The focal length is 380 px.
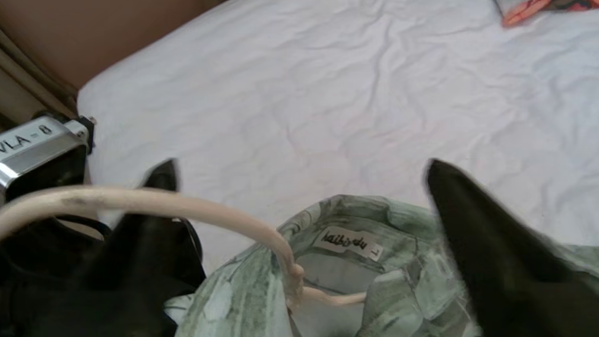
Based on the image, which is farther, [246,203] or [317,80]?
[317,80]

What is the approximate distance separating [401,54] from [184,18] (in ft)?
4.359

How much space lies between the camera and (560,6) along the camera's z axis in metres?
0.674

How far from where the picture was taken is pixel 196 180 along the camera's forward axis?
0.644 meters

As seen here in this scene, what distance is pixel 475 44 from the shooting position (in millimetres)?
679

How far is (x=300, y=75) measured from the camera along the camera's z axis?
71.5 cm

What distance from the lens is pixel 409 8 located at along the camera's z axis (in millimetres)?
748

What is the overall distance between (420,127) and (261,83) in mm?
298

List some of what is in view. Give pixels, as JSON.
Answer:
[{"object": "hanger", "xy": [134, 203]}]

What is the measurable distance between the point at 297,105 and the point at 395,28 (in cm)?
24.0

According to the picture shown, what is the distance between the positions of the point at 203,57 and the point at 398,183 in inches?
18.63

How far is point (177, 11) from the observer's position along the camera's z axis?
1702mm

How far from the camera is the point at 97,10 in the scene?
1562mm

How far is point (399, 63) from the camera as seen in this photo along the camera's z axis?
688 mm

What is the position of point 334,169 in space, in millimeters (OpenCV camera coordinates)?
(53, 3, 605)

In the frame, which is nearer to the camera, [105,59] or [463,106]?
[463,106]

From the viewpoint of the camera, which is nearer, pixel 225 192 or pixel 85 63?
pixel 225 192

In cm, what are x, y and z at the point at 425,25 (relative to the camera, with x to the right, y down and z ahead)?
(22.9, -26.2, 72.1)
